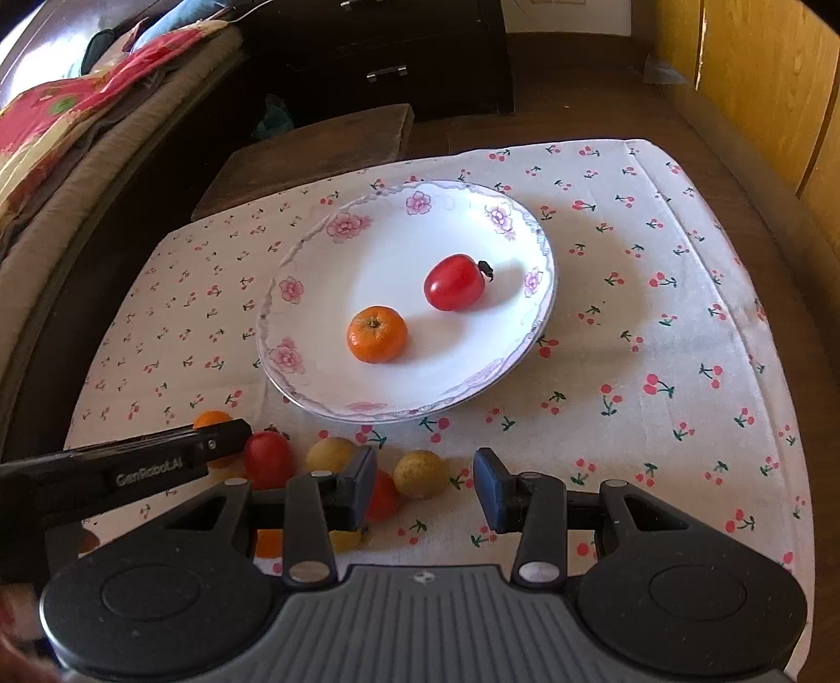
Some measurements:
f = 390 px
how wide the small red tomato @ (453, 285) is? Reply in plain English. Looks like 3.5 cm.
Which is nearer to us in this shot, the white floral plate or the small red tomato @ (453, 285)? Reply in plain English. Looks like the small red tomato.
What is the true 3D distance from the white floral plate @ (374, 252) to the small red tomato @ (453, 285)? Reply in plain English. I get 8.7 cm.
